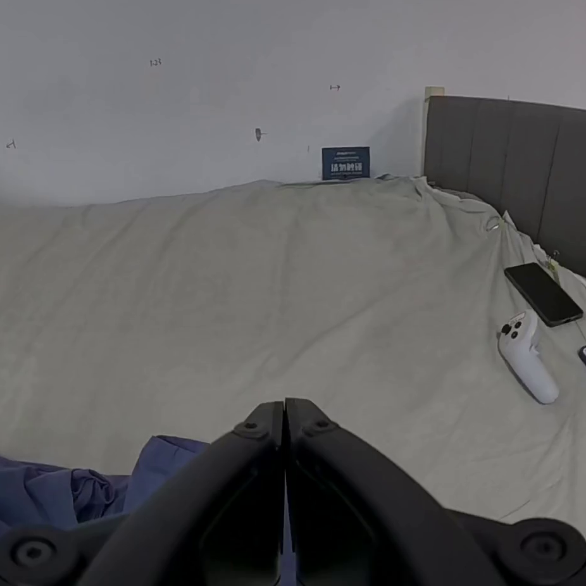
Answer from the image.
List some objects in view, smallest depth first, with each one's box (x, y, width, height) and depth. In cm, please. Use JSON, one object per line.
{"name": "white handheld controller", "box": [498, 311, 61, 93], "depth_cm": 37.5}
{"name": "smartphone", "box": [505, 263, 78, 64], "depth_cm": 45.4}
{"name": "dark blue sign", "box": [321, 147, 49, 33], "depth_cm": 127.0}

